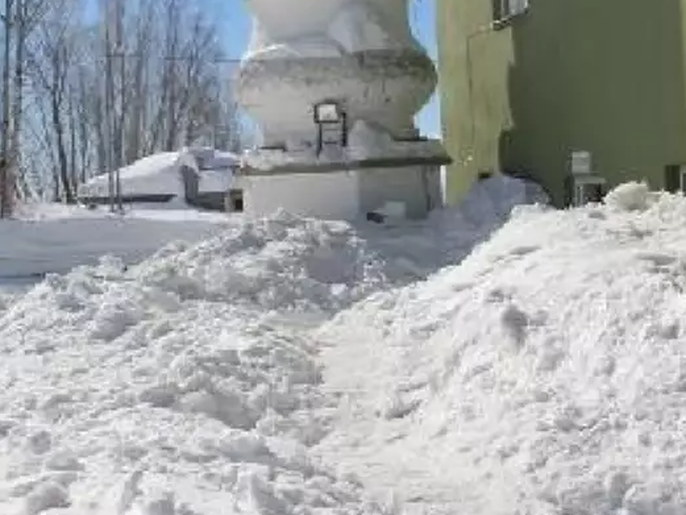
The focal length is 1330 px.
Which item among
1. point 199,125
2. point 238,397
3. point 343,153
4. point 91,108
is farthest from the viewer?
point 199,125

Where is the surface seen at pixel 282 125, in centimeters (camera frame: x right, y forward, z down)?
(-62, 1377, -136)

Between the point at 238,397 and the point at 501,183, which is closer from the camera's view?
the point at 238,397

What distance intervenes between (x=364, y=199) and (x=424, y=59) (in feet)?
5.59

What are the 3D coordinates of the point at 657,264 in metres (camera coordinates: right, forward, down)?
(1.66, 6.92, 0.04)

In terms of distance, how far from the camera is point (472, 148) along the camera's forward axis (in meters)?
16.4

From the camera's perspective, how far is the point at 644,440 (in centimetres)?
542

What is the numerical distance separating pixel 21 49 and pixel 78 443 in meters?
21.0

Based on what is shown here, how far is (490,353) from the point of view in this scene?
22.1 ft

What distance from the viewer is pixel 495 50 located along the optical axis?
14.8 meters

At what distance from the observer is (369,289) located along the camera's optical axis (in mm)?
10245

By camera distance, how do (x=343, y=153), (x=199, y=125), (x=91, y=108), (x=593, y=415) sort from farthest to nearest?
1. (x=199, y=125)
2. (x=91, y=108)
3. (x=343, y=153)
4. (x=593, y=415)

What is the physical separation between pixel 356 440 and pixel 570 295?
1297 millimetres

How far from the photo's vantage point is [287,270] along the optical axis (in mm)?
10435

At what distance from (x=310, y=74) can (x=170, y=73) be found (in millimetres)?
46799

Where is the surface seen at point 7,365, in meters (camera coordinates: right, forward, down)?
(-2.02, 8.31, 0.65)

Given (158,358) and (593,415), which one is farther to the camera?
(158,358)

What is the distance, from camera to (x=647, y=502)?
509 centimetres

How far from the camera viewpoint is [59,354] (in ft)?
27.0

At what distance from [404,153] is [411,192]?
436 millimetres

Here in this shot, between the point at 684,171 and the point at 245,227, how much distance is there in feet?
12.2

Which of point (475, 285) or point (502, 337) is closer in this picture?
point (502, 337)

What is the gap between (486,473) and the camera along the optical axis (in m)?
5.77
